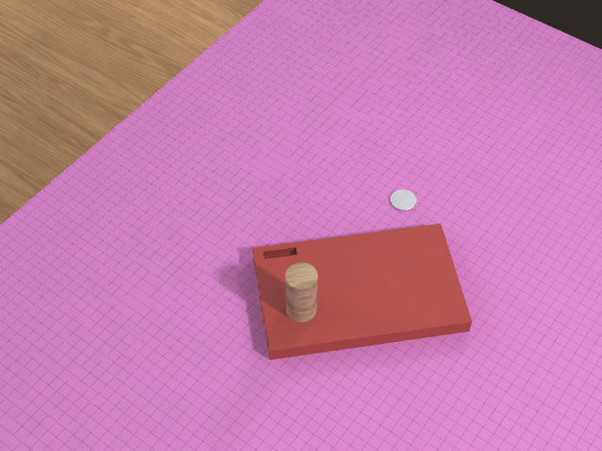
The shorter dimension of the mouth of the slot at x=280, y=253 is 8 millimetres.
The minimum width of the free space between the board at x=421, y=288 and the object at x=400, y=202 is 31 millimetres.
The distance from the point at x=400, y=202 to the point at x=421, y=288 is 110 millimetres.
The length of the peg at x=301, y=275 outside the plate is 52 millimetres.
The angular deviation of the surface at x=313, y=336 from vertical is 90°.
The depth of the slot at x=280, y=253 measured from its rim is 7 millimetres.
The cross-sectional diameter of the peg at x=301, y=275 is 27 millimetres.
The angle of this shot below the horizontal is 53°.
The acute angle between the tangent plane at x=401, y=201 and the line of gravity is 90°.
